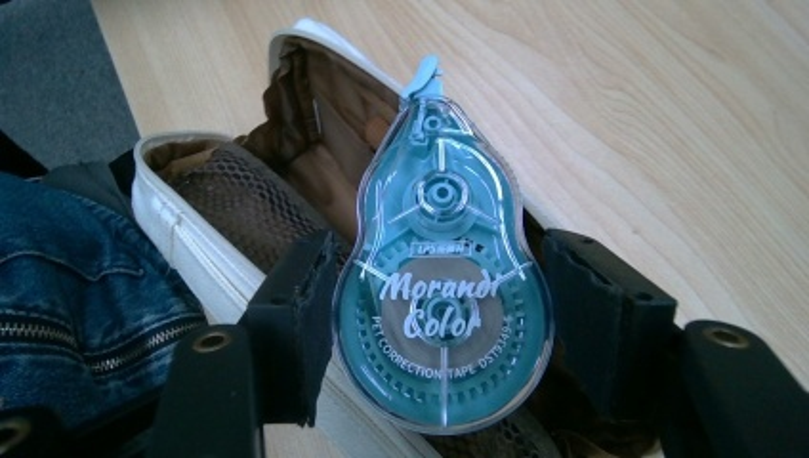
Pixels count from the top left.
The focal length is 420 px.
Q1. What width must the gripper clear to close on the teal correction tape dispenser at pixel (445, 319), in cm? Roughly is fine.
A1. About 4 cm.

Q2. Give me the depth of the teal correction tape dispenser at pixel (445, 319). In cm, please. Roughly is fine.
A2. About 8 cm.

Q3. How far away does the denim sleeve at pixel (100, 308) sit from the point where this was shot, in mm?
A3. About 220 mm.

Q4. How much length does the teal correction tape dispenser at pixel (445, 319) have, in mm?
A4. About 64 mm.

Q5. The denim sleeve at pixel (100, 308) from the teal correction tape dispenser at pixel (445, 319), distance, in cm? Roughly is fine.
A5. About 22 cm.

